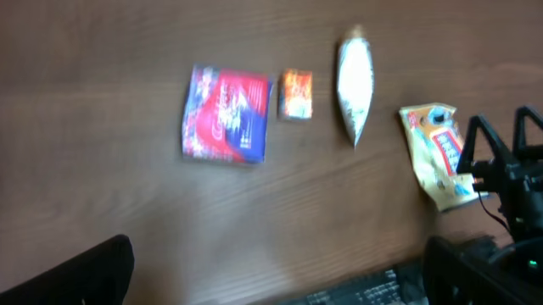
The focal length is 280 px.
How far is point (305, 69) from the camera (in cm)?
50.9
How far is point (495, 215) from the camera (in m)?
0.58
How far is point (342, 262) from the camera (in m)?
0.47
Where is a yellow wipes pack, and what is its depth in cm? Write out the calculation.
Position in the image: (436, 142)
Edges: (425, 105), (452, 207)
Size in the image = sqrt((452 - 425)**2 + (207 - 105)**2) = 106 px
True size ~ 20.2 cm
Depth = focal length * true size / size in the image = 280 * 20.2 / 106 = 53.4 cm
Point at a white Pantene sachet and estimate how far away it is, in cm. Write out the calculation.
Position in the image: (355, 67)
Edges: (355, 26), (355, 146)
Size in the image = 146 - 26 = 120 px
True size ~ 22.6 cm
Depth = focal length * true size / size in the image = 280 * 22.6 / 120 = 52.7 cm
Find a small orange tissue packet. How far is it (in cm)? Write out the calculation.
Position in the image: (297, 84)
Edges: (295, 69), (295, 119)
Size in the image = 119 - 69 = 50 px
True size ~ 8.6 cm
Depth = focal length * true size / size in the image = 280 * 8.6 / 50 = 48.2 cm
